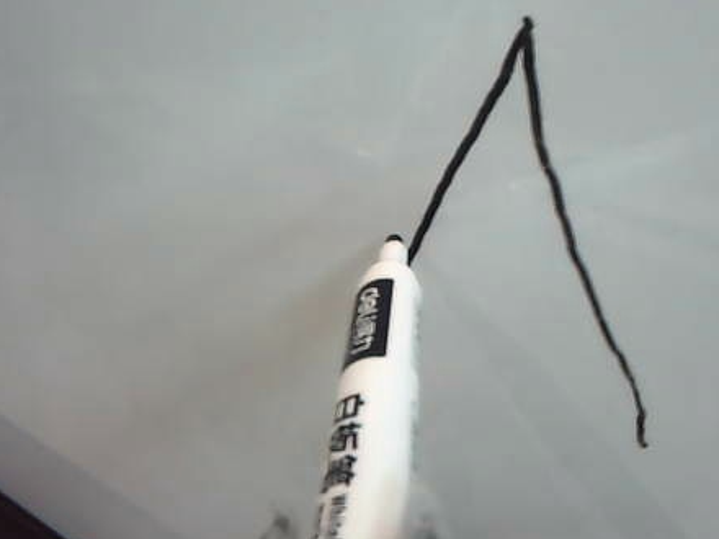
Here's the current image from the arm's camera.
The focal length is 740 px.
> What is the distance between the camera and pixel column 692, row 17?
19.7 centimetres.
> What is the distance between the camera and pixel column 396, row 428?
11.7 centimetres.
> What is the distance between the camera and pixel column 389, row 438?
11.5 centimetres.
